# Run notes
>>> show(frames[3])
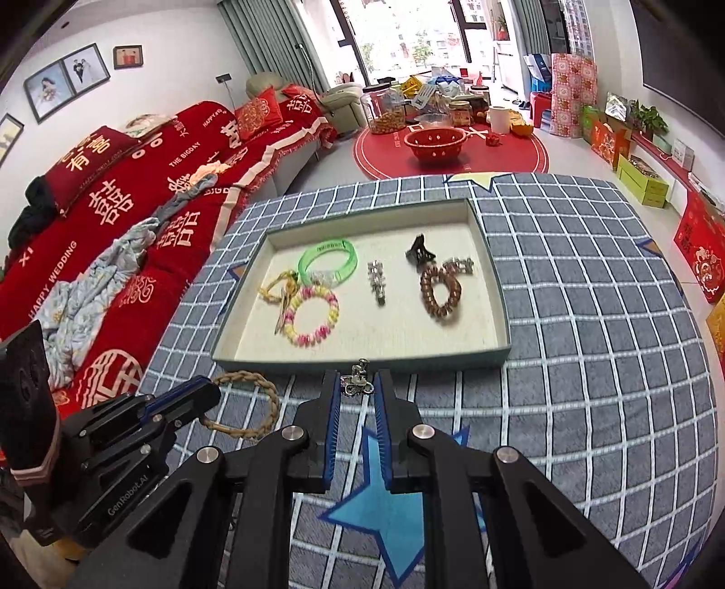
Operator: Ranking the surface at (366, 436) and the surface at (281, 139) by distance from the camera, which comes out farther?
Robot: The surface at (281, 139).
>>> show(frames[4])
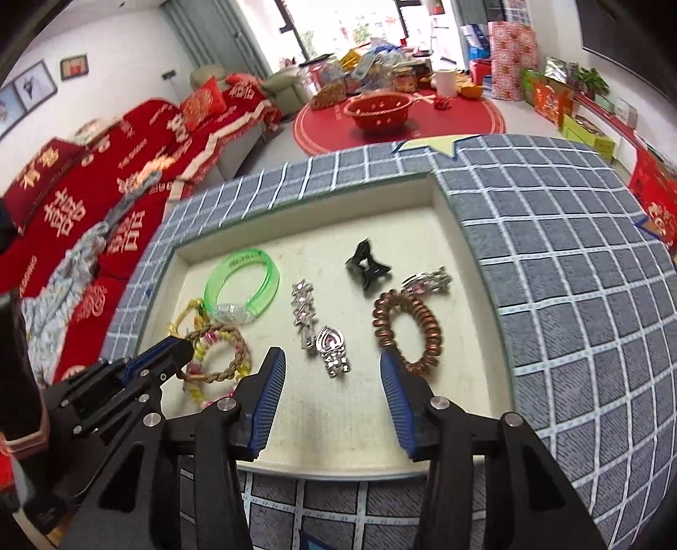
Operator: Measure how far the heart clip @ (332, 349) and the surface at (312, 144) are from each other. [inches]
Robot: 25.5 in.
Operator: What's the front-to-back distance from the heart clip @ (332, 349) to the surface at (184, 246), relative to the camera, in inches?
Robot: 3.7 in.
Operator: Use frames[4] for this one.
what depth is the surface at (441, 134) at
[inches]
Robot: 19.5 in.
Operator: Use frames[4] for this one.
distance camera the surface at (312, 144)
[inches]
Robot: 25.2 in.
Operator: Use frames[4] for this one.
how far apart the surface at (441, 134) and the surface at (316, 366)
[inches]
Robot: 23.4 in.
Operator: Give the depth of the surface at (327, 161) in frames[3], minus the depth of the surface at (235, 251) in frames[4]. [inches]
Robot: 69.2 in.
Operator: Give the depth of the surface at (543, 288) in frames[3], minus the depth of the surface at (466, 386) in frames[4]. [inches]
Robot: 4.3 in.
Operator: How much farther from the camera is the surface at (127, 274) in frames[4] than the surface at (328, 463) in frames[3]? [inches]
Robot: 25.0 in.
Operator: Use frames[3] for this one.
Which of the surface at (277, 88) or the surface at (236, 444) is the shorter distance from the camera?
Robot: The surface at (236, 444).
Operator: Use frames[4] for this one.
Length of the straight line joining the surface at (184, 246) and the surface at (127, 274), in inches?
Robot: 27.5 in.
